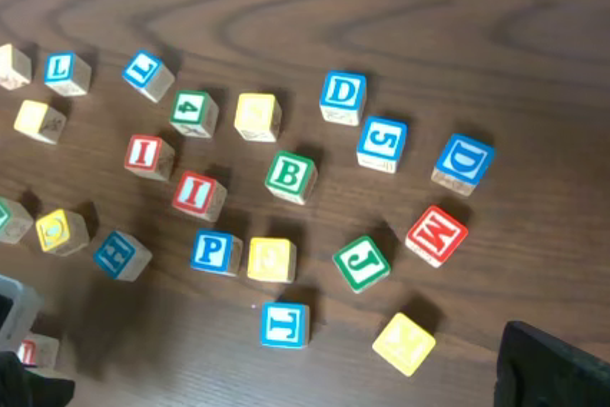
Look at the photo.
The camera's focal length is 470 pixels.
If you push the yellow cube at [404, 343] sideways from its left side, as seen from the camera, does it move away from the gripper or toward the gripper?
away from the gripper

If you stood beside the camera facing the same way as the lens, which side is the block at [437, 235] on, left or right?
right

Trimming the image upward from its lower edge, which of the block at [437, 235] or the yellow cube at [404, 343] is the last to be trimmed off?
the block

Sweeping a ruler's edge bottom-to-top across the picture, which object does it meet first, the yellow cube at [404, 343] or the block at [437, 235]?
the yellow cube

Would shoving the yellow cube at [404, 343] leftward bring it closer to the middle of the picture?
yes

